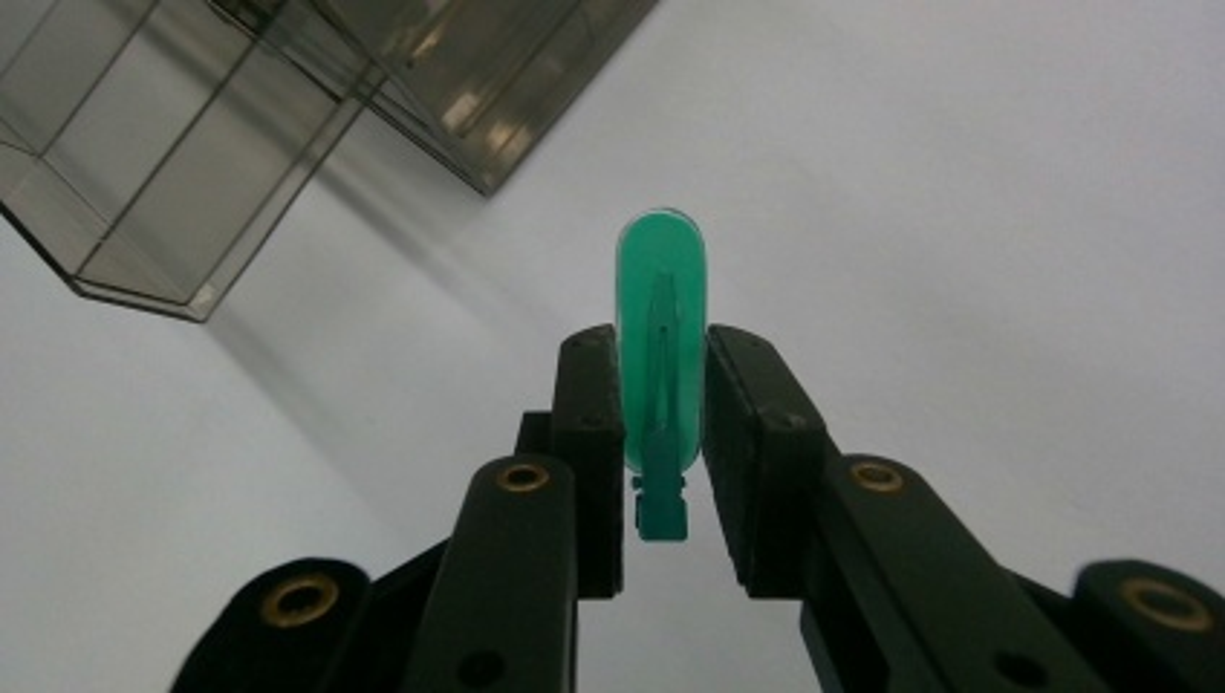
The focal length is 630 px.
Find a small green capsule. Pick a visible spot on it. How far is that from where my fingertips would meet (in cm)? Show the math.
Where the fingertips would meet: at (661, 382), depth: about 11.2 cm
Small green capsule: at (663, 333), depth: about 9.2 cm
Forward = object depth - fingertip depth = 9.2 - 11.2 = -2.0 cm
Right of the fingertips: about -0.1 cm
Down from the fingertips: about -0.8 cm
Total distance = sqrt(forward^2 + right^2 + down^2) = sqrt((-2.0)^2 + (-0.1)^2 + (-0.8)^2) = 2.2 cm
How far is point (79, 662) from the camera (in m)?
0.21
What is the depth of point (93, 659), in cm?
21.3
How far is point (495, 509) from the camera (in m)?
0.07
